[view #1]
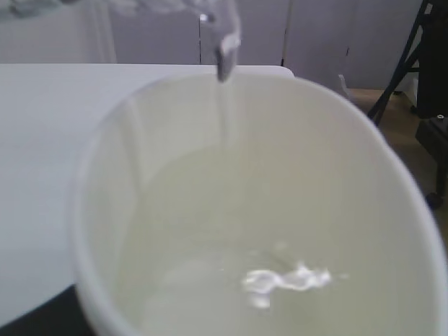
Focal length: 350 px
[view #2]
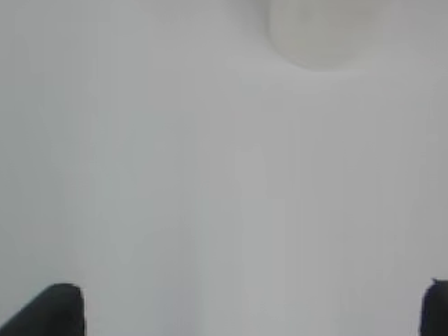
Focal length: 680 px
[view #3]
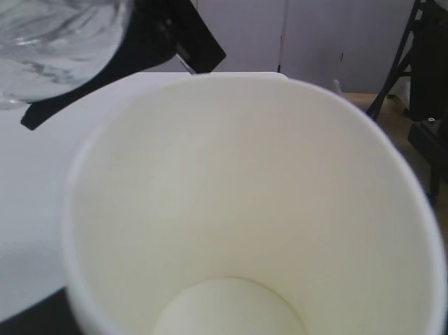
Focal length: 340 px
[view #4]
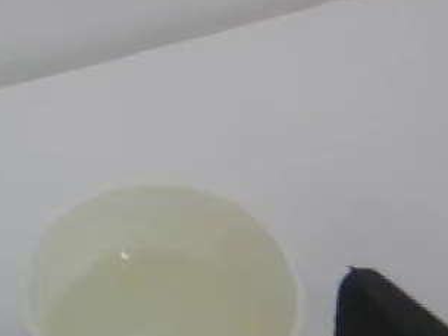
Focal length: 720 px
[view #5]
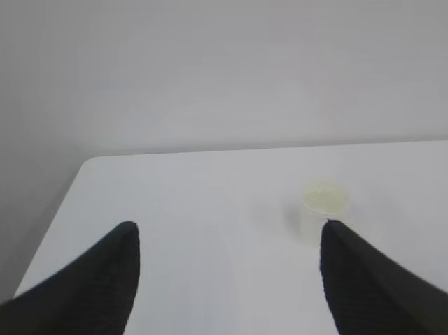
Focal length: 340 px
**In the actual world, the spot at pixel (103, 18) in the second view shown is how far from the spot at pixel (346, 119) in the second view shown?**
0.14 metres

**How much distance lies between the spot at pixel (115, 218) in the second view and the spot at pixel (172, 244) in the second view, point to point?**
0.03 metres

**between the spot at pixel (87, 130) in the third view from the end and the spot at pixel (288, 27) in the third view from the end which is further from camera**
the spot at pixel (288, 27) in the third view from the end

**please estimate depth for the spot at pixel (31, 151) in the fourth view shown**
0.38 metres

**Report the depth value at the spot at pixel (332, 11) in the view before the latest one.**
0.52 metres

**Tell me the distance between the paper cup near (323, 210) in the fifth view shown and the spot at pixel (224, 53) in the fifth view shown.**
0.32 metres

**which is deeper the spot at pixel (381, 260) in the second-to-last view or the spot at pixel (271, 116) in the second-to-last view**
the spot at pixel (271, 116) in the second-to-last view

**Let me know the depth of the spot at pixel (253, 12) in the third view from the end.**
1.45 metres

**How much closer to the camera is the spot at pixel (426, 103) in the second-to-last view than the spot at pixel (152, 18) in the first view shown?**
0.99 metres

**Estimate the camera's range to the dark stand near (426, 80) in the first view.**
1.27 metres

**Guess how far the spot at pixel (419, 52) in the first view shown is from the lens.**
1.27 metres

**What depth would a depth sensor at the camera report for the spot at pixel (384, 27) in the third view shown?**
1.60 metres

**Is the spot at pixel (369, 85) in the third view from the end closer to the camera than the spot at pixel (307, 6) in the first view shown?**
no

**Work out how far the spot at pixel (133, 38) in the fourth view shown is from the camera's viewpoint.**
0.46 metres

